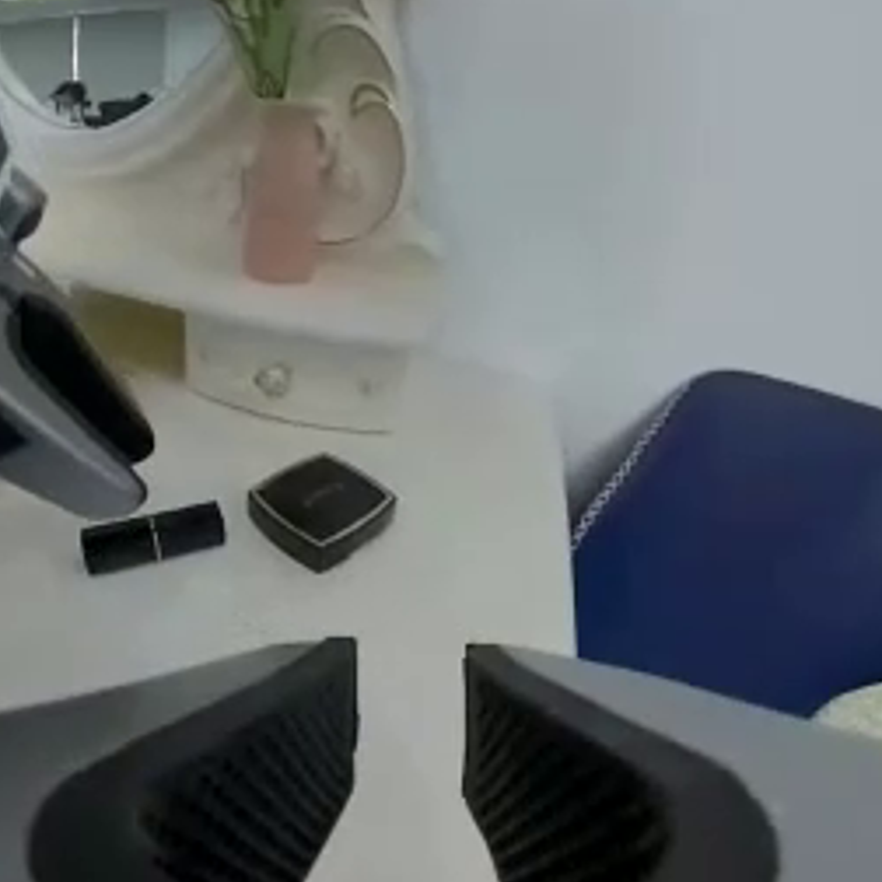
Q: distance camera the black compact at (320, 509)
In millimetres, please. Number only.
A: 284
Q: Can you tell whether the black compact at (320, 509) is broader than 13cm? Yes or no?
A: No.
